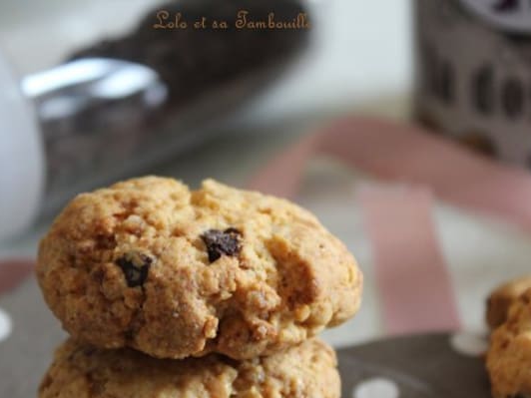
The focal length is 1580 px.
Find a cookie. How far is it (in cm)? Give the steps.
Location: (193, 269)
Edge pixels: (40, 260), (360, 281)
Apparent size = √((360 - 40)² + (281 - 260)²) = 321 px
Real size ≈ 5.8 cm
Distance = focal length · real size / apparent size = 1580 · 5.8 / 321 = 28.5 cm
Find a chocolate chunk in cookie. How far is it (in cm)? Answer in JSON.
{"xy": [222, 243], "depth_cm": 28.8}
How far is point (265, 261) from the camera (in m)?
0.29
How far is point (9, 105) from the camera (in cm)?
40.1
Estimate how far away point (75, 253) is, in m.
0.29
